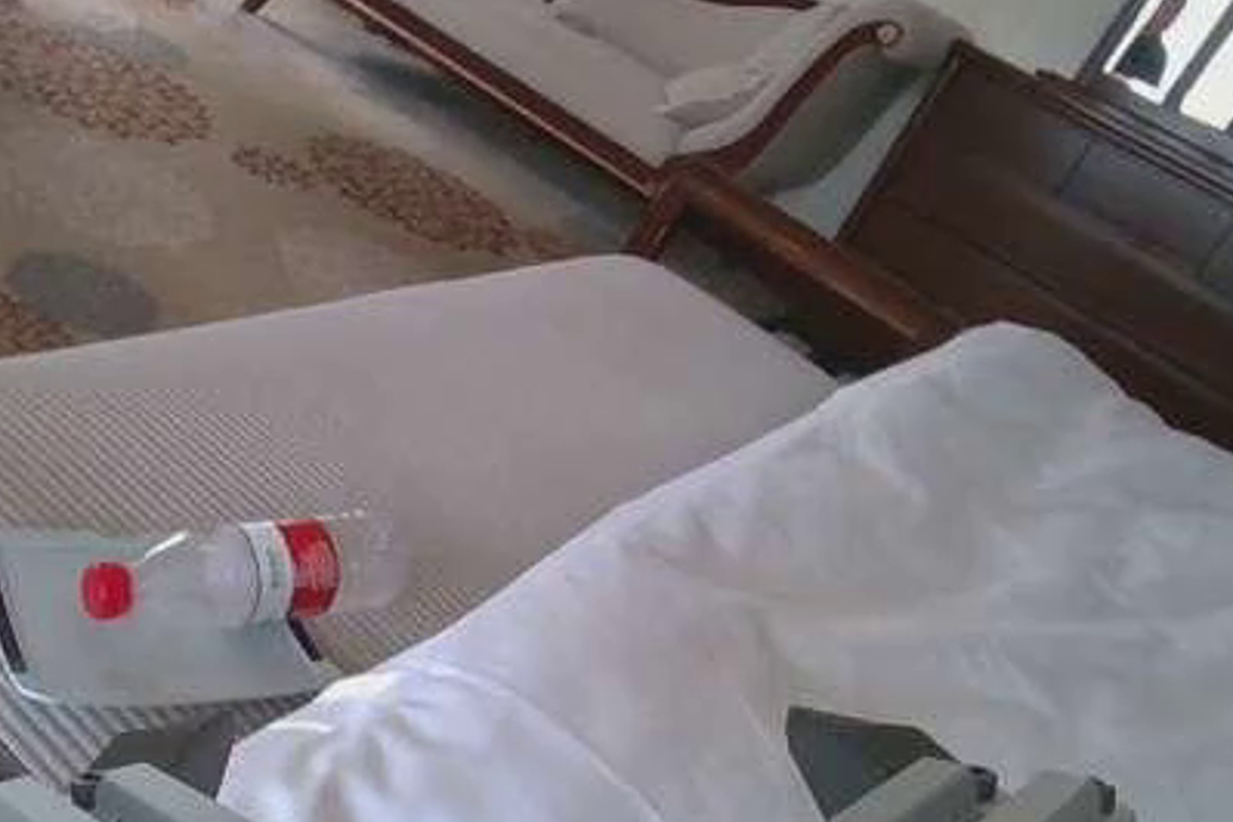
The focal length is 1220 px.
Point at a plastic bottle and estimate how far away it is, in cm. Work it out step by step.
Location: (242, 573)
Edges: (240, 522), (249, 624)
Size in the image = √((249 - 240)² + (624 - 522)²) = 102 px
Physical size ≈ 6.1 cm
Distance from the camera = focal length × physical size / size in the image = 1220 × 6.1 / 102 = 73.0 cm
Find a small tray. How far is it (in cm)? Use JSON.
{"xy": [118, 638], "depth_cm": 68.6}
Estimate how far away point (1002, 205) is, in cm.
295.7
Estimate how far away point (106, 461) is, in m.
0.84
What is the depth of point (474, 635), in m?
0.52
